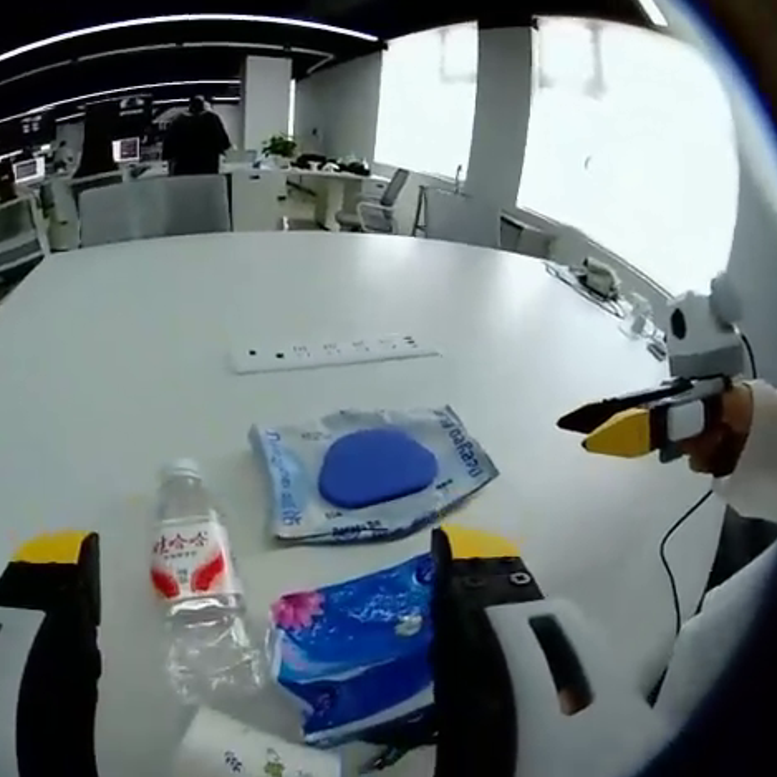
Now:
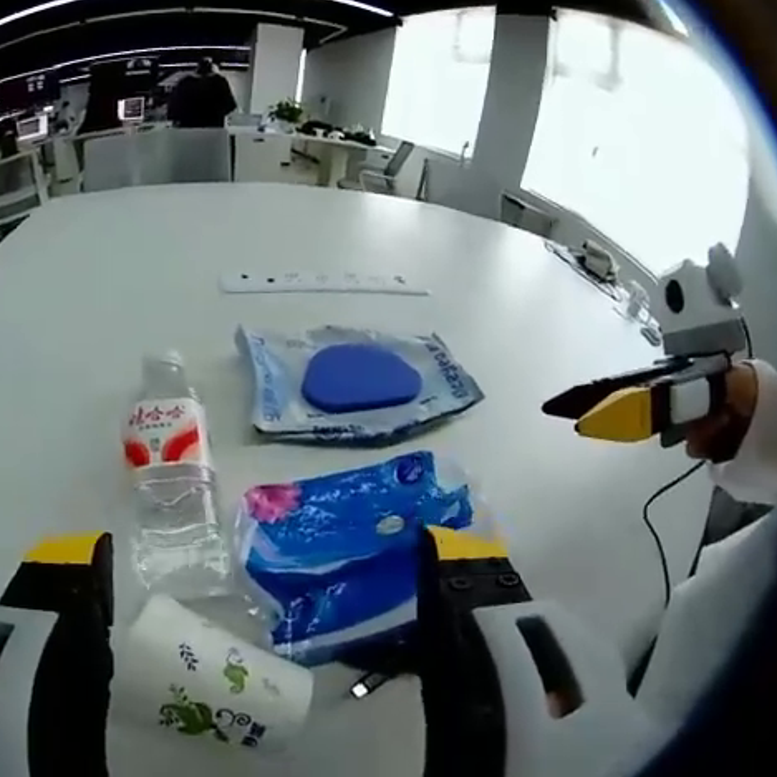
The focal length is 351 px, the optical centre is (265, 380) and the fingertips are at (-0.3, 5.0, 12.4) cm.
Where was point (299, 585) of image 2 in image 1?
[326, 688]
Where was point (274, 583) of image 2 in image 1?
[303, 688]
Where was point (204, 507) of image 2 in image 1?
[235, 632]
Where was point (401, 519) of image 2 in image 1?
[420, 618]
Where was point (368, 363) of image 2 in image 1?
[383, 450]
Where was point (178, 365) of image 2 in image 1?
[195, 477]
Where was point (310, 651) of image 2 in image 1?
[338, 738]
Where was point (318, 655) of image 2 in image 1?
[345, 739]
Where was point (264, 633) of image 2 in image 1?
[295, 728]
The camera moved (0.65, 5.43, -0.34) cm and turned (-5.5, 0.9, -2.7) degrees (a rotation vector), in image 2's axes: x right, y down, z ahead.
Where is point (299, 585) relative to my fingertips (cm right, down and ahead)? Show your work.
Same point in image 1: (326, 688)
Lens distortion: too large to triangulate
Depth by eye ≈ 15.5 cm
Right of the camera ≈ 1.7 cm
Down from the camera ≈ 10.3 cm
From the fingertips = (right, down, depth) − fingertips = (1.7, 10.3, 15.5) − (-0.3, 5.0, 12.4) = (2.0, 5.3, 3.1) cm
Between the fingers? no
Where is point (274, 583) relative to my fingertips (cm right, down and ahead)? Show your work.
Same point in image 1: (303, 688)
Lens distortion: too large to triangulate
Depth by eye ≈ 15.3 cm
Right of the camera ≈ 0.5 cm
Down from the camera ≈ 10.0 cm
From the fingertips = (right, down, depth) − fingertips = (0.5, 10.0, 15.3) − (-0.3, 5.0, 12.4) = (0.8, 5.0, 2.9) cm
Between the fingers? no
